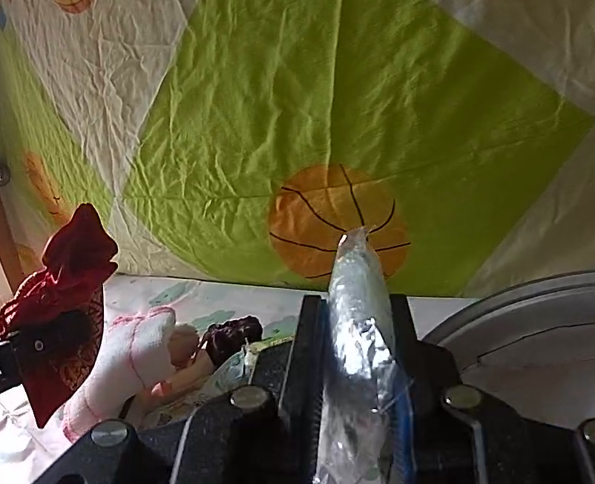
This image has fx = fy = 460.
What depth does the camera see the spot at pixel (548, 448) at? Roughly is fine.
Its depth is about 7 cm.
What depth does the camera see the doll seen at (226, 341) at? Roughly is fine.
Its depth is about 40 cm.
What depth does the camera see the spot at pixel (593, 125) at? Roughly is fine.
Its depth is about 29 cm.
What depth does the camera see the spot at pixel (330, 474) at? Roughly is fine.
Its depth is about 10 cm.
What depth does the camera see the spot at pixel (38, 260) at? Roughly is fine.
Its depth is about 89 cm.
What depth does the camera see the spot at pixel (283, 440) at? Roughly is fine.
Its depth is about 8 cm.
